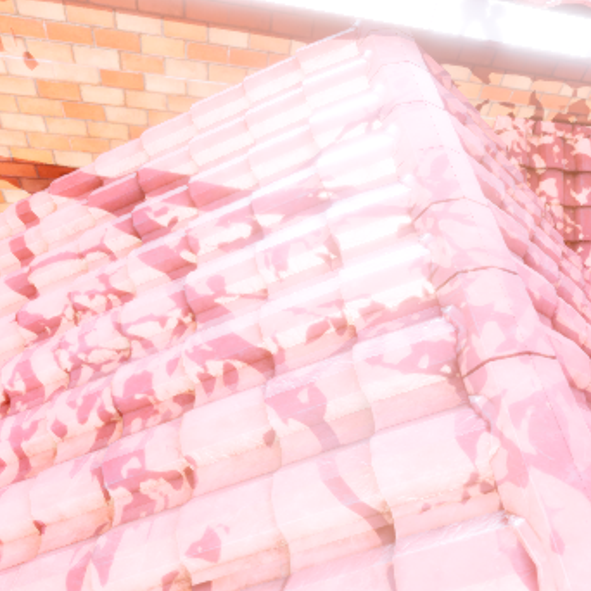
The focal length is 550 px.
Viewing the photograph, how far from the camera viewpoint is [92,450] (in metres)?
2.60

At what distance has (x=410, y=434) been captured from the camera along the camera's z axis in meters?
1.77

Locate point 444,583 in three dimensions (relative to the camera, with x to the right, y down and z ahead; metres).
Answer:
(0.42, 0.81, 1.45)

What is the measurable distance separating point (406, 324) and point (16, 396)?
213 cm

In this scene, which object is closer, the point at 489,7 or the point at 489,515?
the point at 489,515

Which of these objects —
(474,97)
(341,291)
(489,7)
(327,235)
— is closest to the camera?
(341,291)

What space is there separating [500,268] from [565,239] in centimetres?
259

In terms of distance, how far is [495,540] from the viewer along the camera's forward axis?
58.0 inches

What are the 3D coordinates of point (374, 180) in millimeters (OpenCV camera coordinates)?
(393, -545, 2658)

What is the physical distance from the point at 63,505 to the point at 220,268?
3.92 ft

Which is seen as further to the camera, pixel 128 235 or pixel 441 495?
pixel 128 235

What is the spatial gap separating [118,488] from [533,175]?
3596mm

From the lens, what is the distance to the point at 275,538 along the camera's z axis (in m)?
1.86

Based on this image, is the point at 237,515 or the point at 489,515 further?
the point at 237,515

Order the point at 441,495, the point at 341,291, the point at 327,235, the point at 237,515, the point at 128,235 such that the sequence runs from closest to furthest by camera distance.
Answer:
the point at 441,495
the point at 237,515
the point at 341,291
the point at 327,235
the point at 128,235

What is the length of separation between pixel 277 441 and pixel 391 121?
1630 millimetres

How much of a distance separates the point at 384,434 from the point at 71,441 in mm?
1578

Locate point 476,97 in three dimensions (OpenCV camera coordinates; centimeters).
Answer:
(133, -144, 395)

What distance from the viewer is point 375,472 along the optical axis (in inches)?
68.2

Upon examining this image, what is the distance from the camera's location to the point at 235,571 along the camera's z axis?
1.90m

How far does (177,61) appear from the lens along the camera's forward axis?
3694mm

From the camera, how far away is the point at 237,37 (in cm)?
359

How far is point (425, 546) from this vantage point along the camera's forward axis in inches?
61.2
